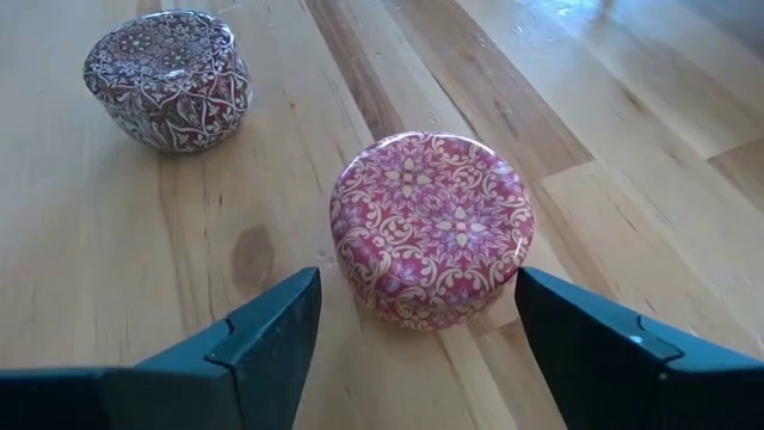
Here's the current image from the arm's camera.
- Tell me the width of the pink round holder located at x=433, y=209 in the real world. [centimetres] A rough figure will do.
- 6 cm.
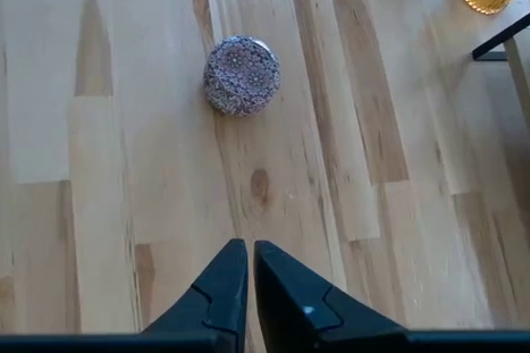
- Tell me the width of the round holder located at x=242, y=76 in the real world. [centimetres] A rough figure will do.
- 6 cm.
